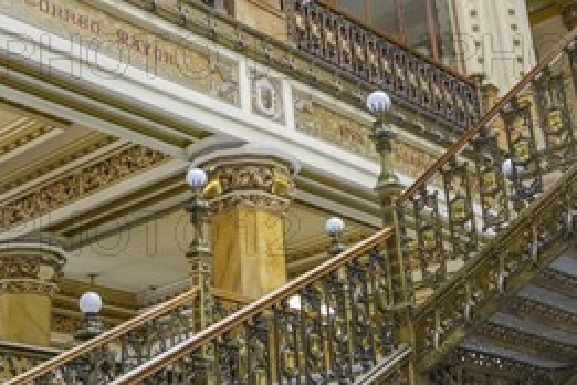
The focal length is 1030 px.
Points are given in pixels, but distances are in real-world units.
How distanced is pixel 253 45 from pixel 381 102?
125 inches

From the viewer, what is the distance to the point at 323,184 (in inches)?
372

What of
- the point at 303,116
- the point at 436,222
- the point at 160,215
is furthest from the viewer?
the point at 160,215

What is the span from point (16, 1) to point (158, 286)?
7.91 m

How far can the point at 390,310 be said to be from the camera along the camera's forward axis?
563 cm

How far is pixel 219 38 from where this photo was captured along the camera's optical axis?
8311 mm

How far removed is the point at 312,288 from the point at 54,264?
580 cm

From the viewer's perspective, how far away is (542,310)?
5757 millimetres

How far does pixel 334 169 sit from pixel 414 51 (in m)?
2.32

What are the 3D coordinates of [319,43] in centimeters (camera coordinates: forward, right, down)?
(968, 29, -140)

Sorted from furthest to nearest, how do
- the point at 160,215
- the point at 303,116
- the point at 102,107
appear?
the point at 160,215, the point at 303,116, the point at 102,107

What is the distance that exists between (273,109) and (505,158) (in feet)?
11.4

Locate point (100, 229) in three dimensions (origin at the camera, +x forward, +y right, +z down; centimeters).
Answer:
(1102, -202, 39)

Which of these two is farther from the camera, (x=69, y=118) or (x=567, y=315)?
(x=69, y=118)

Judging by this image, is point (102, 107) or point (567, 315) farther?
point (102, 107)

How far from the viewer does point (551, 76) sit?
5.60 metres

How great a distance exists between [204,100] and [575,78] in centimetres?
337

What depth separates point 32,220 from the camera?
10.4 metres

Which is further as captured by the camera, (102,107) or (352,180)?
(352,180)

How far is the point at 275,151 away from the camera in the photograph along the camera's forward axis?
8512mm

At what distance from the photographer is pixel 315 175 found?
9.23 meters

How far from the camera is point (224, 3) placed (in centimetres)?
866

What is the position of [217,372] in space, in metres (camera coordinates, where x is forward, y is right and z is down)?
(4.90, -0.34, 0.84)
